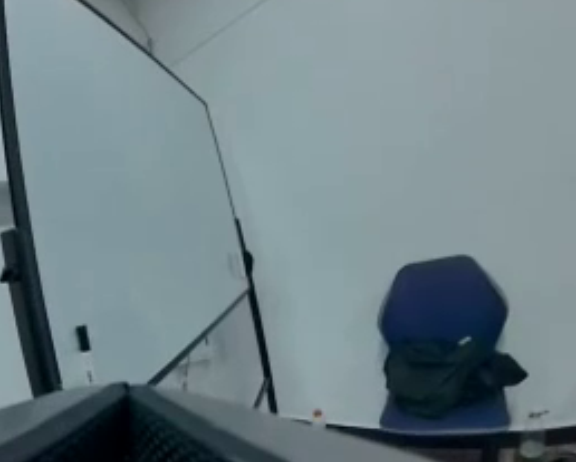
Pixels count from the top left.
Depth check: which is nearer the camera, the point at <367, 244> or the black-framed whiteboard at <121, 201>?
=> black-framed whiteboard at <121, 201>
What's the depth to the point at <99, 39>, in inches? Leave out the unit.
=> 25.6
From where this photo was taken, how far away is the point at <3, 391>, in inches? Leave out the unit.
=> 33.1
